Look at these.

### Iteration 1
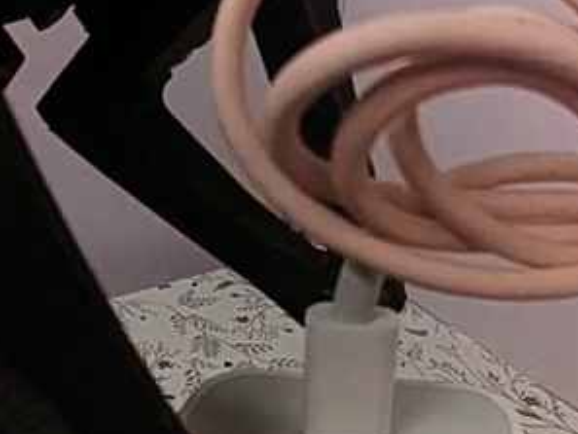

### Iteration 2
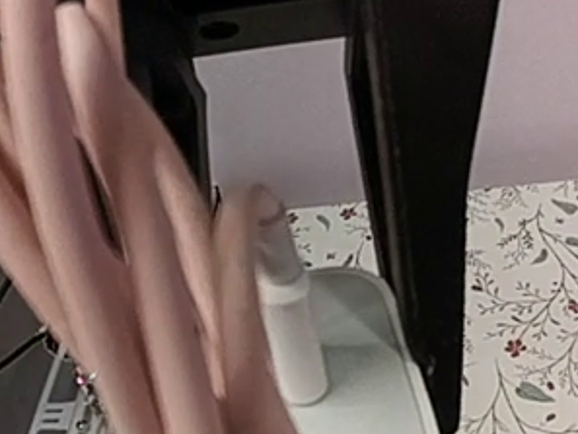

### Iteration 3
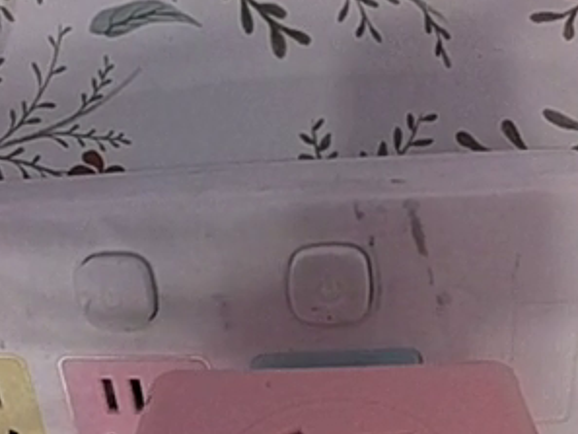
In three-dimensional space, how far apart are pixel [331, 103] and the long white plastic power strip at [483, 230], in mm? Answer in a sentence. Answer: The straight-line distance between pixel [331, 103] and the long white plastic power strip at [483, 230] is 46 millimetres.
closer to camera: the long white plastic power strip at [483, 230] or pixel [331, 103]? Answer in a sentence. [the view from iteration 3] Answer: The nearer to the camera, of the long white plastic power strip at [483, 230] and pixel [331, 103], is the long white plastic power strip at [483, 230].
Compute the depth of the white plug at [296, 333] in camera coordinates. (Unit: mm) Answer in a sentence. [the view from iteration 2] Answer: From where the picture was taken, the white plug at [296, 333] is about 79 millimetres away.
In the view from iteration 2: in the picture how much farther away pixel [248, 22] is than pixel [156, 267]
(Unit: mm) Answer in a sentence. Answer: With pixel [156, 267] set to zero depth, pixel [248, 22] sits at 69 millimetres.
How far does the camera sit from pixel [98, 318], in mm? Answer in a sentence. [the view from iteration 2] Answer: The camera is separated from pixel [98, 318] by 54 millimetres.
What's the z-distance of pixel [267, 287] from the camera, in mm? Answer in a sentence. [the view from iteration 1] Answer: The picture puts pixel [267, 287] at a depth of 118 millimetres.
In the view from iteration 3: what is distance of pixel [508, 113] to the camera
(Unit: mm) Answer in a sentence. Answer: Pixel [508, 113] is at a depth of 142 millimetres.
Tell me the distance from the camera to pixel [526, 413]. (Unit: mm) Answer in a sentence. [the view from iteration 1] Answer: Looking through the camera, pixel [526, 413] is about 604 millimetres away.
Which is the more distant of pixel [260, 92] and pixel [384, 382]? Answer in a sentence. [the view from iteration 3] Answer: Of the pair pixel [260, 92] and pixel [384, 382], the one farther out is pixel [260, 92].
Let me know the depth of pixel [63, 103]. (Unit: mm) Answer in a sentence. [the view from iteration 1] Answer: The distance from the camera to pixel [63, 103] is 123 millimetres.
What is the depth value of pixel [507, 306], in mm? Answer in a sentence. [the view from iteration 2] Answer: Measured from the camera, pixel [507, 306] is 569 millimetres away.
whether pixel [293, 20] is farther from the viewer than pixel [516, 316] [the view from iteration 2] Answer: nope
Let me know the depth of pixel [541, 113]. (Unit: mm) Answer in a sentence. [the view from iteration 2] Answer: The picture puts pixel [541, 113] at a depth of 710 millimetres.
